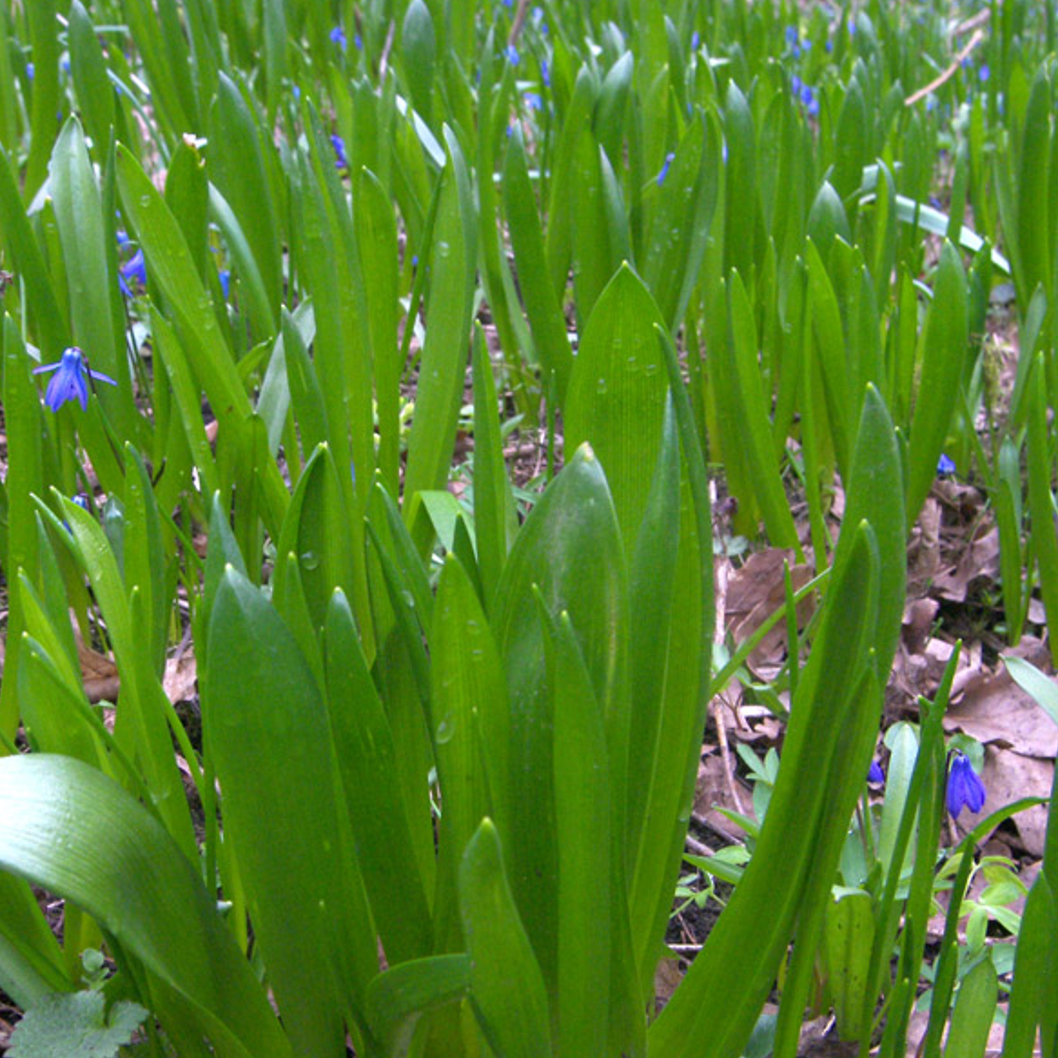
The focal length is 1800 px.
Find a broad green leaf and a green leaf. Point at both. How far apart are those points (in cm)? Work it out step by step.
Broad green leaf: pixel (73, 1031), depth ≈ 35.6 cm
Green leaf: pixel (129, 904), depth ≈ 32.5 cm
Offset in the image plane ≈ 3.3 cm
Depth offset = 35.6 - 32.5 = 3.1 cm
Total distance = √(offset in the image plane² + depth offset²) = √(3.3² + 3.1²) = 4.5 cm
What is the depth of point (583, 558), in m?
0.331
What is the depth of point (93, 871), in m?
0.316
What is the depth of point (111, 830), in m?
0.321
